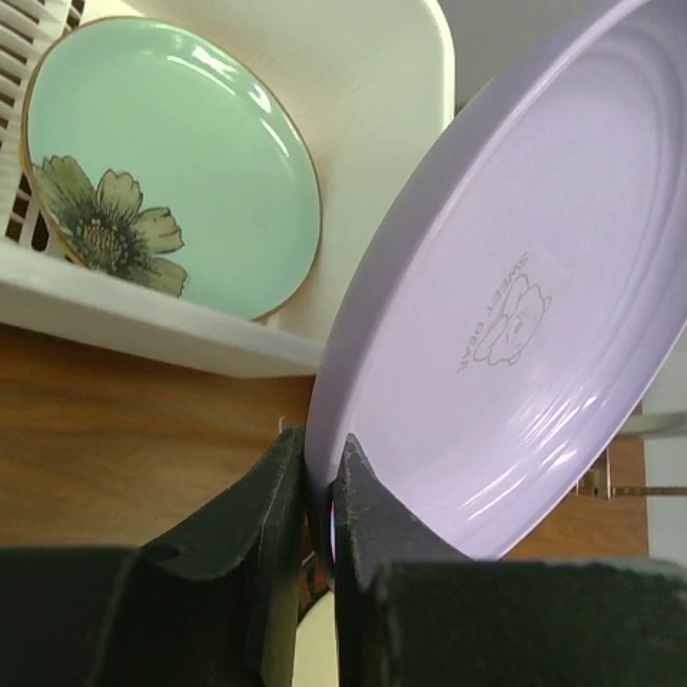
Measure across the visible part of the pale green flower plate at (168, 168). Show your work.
True size ≈ 19.1 cm
Edge pixels: (24, 111), (319, 210)
Apparent size = √((319 - 24)² + (210 - 111)²) = 311 px
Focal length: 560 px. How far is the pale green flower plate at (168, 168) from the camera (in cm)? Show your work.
Depth = focal length × true size / apparent size = 560 × 19.1 / 311 = 34.4 cm
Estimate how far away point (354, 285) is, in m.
0.106
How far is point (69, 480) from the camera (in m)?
0.328
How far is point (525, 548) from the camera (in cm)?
63.9
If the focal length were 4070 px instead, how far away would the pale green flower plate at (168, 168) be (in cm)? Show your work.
Depth = focal length × true size / apparent size = 4070 × 19.1 / 311 = 250.0 cm
